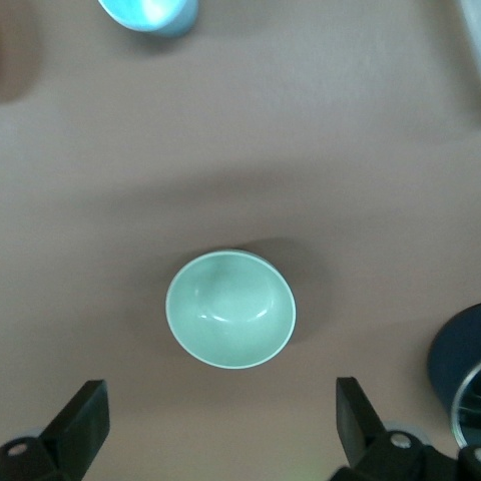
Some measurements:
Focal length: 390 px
Horizontally speaking, is the blue bowl at x=158, y=17 right of the tool tip?
nope
What distance lies between the paler mint-green bowl at x=229, y=301 and the tips of the gripper? Use a full sentence.
The gap from the gripper tips to the paler mint-green bowl at x=229, y=301 is around 288 millimeters.
How far into the scene is the blue bowl at x=158, y=17, counting from the camera? Use a full sentence.
From the lens, the blue bowl at x=158, y=17 is about 354 millimeters away.
